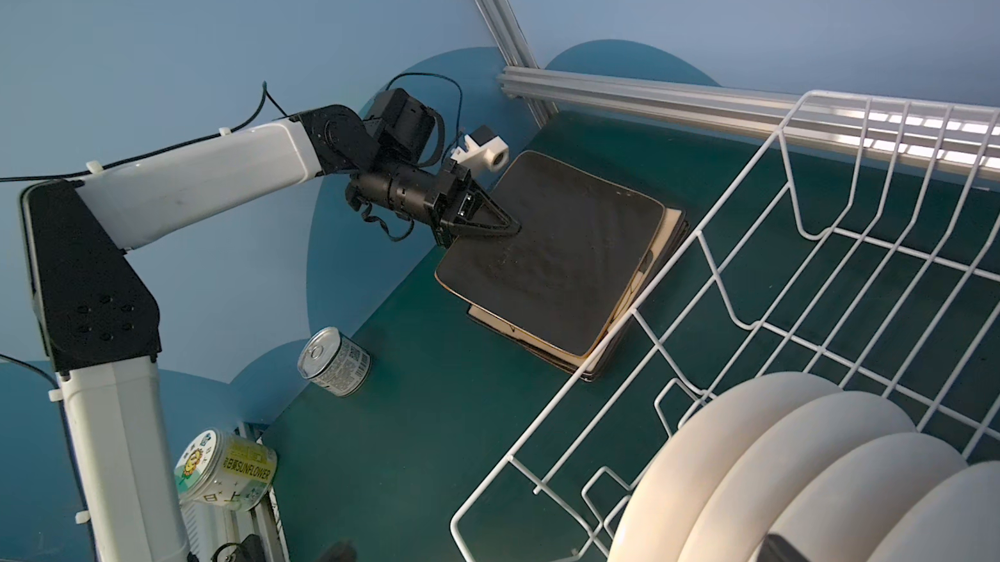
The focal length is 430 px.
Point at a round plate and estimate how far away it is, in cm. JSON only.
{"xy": [691, 465], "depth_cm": 19.1}
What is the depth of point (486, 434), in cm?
48.3
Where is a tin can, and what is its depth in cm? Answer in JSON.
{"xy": [332, 363], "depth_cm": 59.4}
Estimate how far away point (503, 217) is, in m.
0.503
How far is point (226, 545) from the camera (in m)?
0.528
